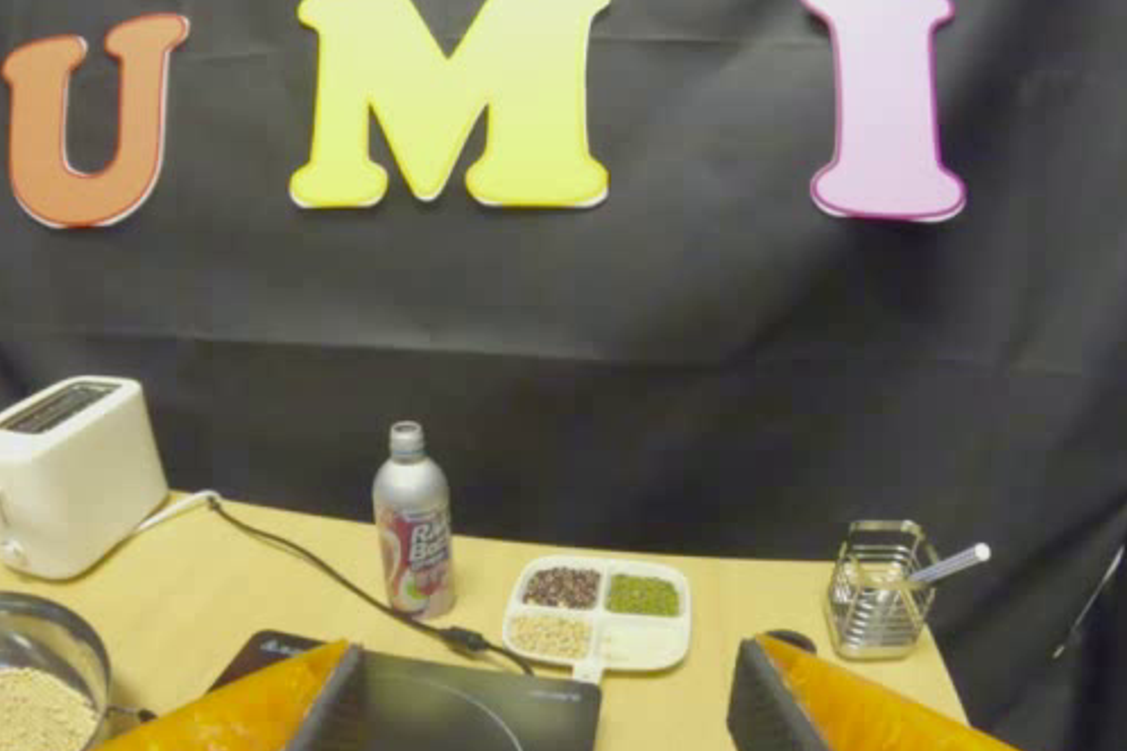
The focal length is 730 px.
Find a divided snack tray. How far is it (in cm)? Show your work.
Position in the image: (584, 634)
Edge pixels: (507, 607), (690, 626)
Span in pixels = √((690 - 507)² + (626 - 607)²) = 184 px
Physical span ≈ 16.2 cm
Depth = focal length · physical span / span in pixels = 730 · 16.2 / 184 = 64.3 cm
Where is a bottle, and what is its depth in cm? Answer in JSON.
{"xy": [413, 487], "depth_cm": 58.4}
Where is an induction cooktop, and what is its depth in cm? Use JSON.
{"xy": [474, 747], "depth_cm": 41.5}
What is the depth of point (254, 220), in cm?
76.5
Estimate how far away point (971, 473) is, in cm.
74.2
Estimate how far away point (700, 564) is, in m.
0.699
